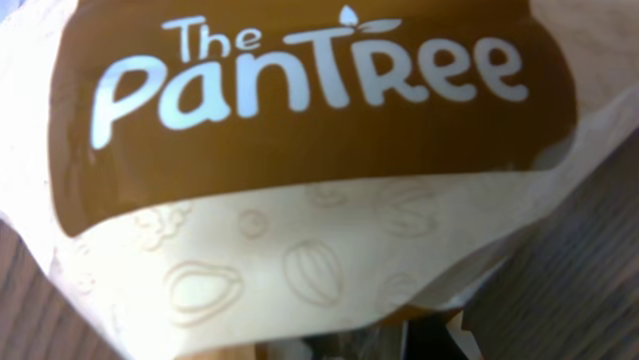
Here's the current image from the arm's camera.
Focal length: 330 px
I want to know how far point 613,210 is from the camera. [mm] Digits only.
94
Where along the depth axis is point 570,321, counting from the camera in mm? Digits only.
106
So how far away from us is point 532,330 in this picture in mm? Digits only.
107
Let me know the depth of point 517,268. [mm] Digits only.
99
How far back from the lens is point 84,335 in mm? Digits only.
105
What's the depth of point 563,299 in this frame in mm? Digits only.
103
